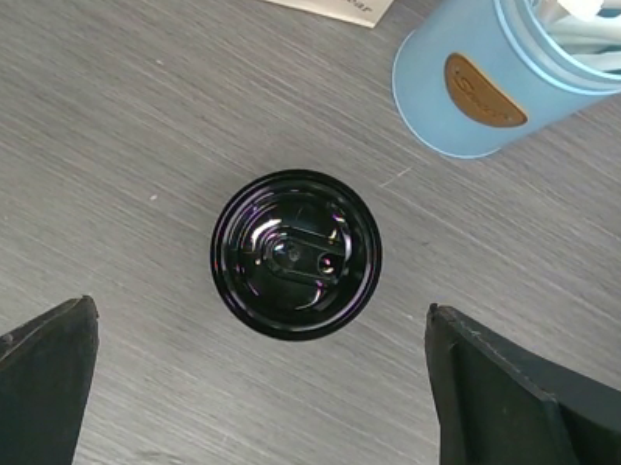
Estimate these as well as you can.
### Align with the black round lid near (296, 246): left or right?
Right.

### By how much should the gripper move forward to bring its tips level with the cup near (483, 78)? A rough figure will do.
20cm.

### right of the claw: the cup near (483, 78)? Yes or no?
Yes.

### What is the depth gap between the gripper fingertips and the black round lid near (296, 246), along the approach direction only? A rough figure will do.
13cm.

